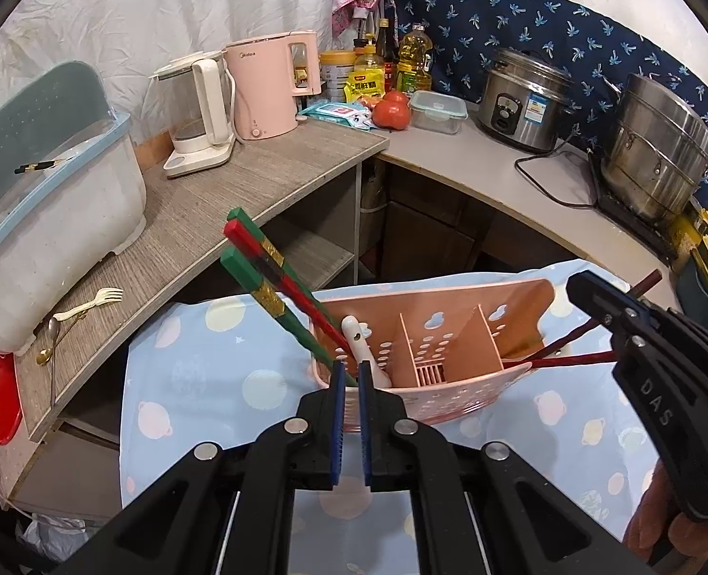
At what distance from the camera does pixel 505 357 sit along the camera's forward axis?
254 millimetres

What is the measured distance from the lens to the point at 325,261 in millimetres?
806

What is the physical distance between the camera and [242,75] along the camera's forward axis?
43.5 cm

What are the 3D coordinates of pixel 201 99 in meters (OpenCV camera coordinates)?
(-0.268, -0.335, 0.390)

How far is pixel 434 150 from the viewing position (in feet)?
1.921

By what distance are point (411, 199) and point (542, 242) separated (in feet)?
1.181

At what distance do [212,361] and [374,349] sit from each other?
0.187 meters

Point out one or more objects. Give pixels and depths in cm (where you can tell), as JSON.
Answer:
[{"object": "cloth-covered desk", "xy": [198, 384], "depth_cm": 28.1}, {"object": "pink kettle", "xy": [270, 85], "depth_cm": 47.1}, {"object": "ceramic spoon", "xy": [363, 348], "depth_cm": 20.8}, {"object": "pink caddy", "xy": [447, 398]}, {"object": "leaning chopsticks", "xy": [268, 299], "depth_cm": 12.2}]

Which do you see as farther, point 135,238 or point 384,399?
point 135,238

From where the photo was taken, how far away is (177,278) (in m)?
0.315

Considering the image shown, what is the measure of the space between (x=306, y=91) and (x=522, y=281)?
0.573 metres

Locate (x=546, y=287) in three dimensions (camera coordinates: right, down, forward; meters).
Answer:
(0.155, -0.001, 0.201)

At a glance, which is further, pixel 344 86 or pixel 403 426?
pixel 344 86

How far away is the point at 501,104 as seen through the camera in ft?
1.858

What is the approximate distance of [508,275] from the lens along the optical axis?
377 millimetres

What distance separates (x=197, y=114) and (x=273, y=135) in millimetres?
192

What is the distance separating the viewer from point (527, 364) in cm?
15.9

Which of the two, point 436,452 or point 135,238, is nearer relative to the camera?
point 436,452
